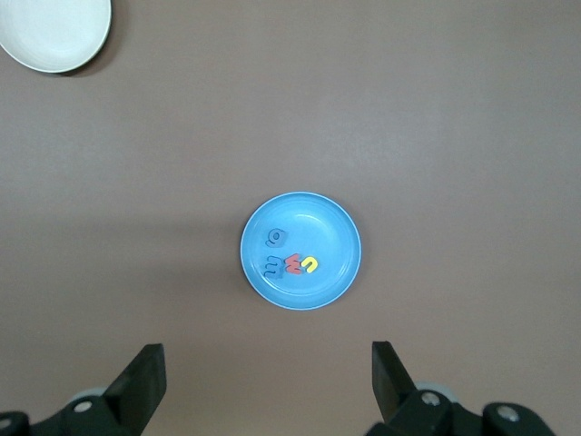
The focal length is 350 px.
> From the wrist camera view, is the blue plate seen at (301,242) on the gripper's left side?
No.
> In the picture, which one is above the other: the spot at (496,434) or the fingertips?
The fingertips.
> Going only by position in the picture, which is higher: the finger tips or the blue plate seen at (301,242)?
The blue plate seen at (301,242).
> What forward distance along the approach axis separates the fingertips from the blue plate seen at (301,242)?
0.425 metres.
